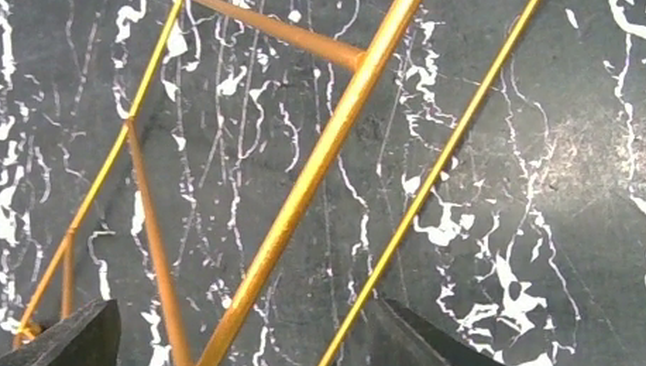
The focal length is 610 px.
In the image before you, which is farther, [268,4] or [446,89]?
[268,4]

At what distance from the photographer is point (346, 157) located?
13.64 inches

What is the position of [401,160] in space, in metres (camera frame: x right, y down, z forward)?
(0.040, -0.011, 0.337)

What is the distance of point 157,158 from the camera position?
38.7cm

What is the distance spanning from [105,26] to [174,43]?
57 millimetres

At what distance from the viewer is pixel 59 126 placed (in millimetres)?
414

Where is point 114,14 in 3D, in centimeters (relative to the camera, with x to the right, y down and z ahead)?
(-13.8, -11.1, 40.1)

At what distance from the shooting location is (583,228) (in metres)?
0.308

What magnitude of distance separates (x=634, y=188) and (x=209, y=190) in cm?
22.6

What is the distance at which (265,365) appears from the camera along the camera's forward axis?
357 millimetres

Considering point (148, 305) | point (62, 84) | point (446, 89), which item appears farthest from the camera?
point (62, 84)

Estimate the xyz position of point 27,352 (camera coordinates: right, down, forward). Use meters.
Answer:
(-0.052, 0.029, 0.100)

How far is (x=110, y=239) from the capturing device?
1.301ft

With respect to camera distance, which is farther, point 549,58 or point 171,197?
point 171,197

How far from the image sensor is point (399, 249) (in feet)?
1.098

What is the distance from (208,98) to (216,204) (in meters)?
0.065

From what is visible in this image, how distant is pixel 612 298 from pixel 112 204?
0.973 feet

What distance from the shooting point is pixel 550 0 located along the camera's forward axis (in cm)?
31.7

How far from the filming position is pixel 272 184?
0.360 metres

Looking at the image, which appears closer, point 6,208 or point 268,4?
point 268,4

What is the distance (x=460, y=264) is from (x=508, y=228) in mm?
30

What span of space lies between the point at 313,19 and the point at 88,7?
16.4 centimetres

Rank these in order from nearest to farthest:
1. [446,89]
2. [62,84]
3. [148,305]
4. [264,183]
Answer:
[446,89] → [264,183] → [148,305] → [62,84]
